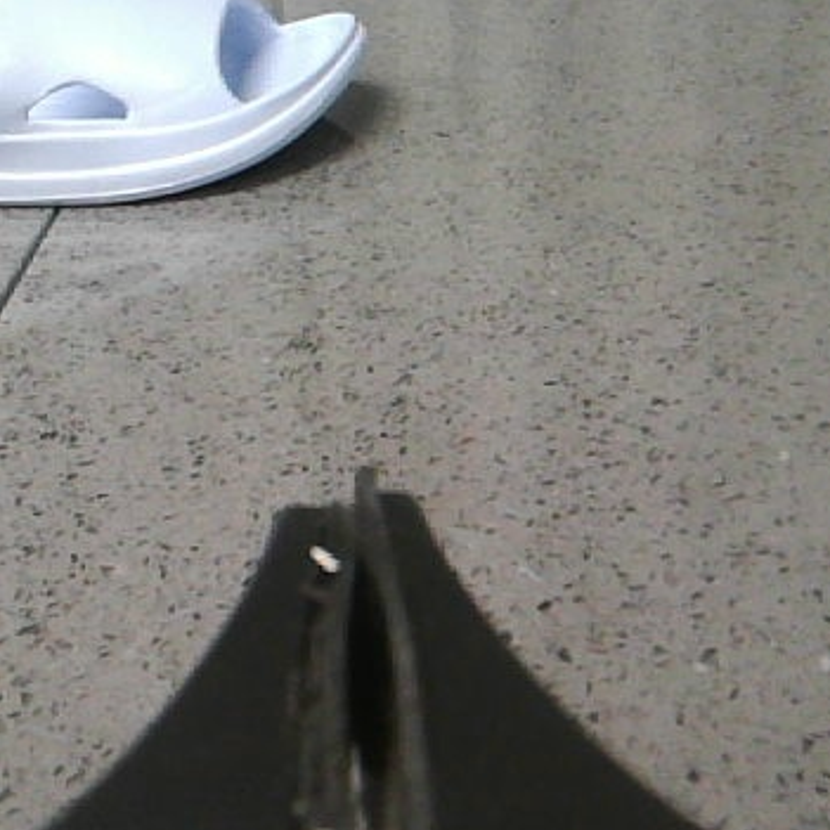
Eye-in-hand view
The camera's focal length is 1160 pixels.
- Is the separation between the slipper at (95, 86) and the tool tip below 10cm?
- No
